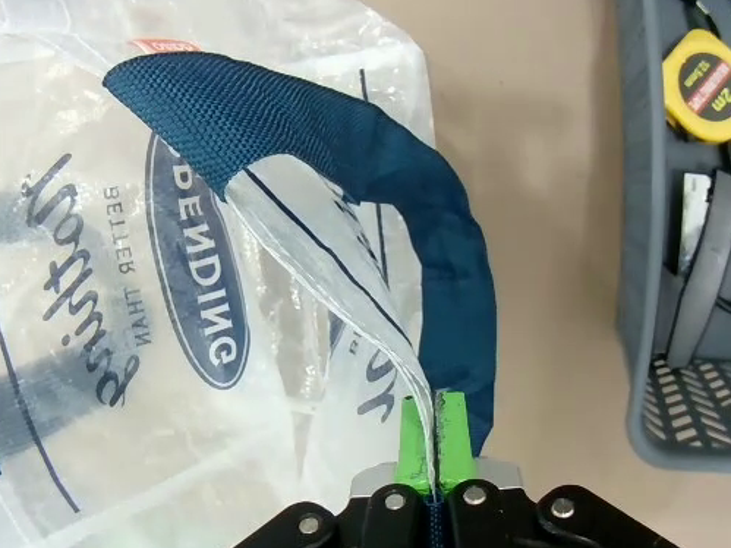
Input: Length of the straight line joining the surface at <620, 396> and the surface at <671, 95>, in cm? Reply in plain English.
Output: A straight line from the surface at <620, 396> to the surface at <671, 95> would be 20.5 cm long.
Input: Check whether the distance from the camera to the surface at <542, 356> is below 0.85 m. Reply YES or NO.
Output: YES.
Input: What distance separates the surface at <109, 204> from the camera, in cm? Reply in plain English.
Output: The distance between the lens and the surface at <109, 204> is 25.8 cm.
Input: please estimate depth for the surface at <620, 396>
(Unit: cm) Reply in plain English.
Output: From the lens, the surface at <620, 396> is about 33.8 cm away.
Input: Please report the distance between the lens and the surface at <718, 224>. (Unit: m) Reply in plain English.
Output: The z-distance from the camera to the surface at <718, 224> is 0.282 m.
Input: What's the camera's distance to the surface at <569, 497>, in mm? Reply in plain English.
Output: The surface at <569, 497> lies at roughly 95 mm from the camera.
